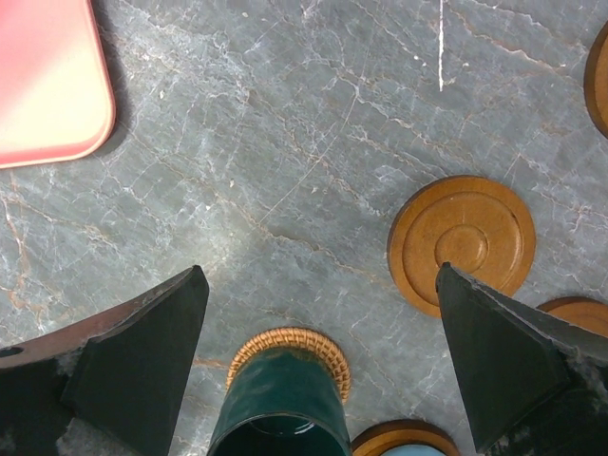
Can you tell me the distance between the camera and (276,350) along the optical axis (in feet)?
1.01

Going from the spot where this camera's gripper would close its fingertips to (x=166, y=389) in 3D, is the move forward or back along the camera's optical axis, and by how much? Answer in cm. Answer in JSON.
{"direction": "back", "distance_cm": 3.5}

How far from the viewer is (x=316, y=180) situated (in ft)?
0.95

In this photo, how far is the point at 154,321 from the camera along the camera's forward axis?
4.16 inches

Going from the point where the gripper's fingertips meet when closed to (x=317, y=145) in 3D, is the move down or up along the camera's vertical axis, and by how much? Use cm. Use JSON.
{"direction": "up", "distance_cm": 7.4}

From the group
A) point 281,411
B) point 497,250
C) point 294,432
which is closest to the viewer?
point 281,411

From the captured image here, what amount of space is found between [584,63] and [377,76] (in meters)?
0.14

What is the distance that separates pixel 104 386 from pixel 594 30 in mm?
343

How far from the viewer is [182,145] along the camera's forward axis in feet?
0.93

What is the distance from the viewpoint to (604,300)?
317mm

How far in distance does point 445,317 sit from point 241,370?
0.20 m

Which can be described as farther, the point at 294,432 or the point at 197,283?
the point at 294,432

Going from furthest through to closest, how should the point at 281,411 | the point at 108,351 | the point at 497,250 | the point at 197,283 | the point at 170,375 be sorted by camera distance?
the point at 497,250
the point at 281,411
the point at 197,283
the point at 170,375
the point at 108,351

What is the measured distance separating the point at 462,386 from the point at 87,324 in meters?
0.10

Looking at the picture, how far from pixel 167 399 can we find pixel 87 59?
238 mm

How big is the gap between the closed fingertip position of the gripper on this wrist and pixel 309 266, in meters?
0.16

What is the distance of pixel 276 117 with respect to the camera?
0.28 m

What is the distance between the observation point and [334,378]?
319 millimetres

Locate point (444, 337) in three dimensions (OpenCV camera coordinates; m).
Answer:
(0.112, 0.088, 0.322)

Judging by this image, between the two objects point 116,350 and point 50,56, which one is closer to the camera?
point 116,350

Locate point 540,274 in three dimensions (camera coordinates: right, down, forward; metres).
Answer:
(0.185, 0.036, 0.310)

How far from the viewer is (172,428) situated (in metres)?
0.12

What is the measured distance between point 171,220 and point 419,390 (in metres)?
0.24

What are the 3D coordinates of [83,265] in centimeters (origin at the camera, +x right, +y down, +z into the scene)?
(-15.9, 2.7, 30.3)

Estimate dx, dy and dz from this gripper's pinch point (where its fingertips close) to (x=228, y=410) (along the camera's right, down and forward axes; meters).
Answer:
(-0.053, 0.096, 0.106)

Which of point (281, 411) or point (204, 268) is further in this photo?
point (204, 268)

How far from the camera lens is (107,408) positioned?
84 millimetres
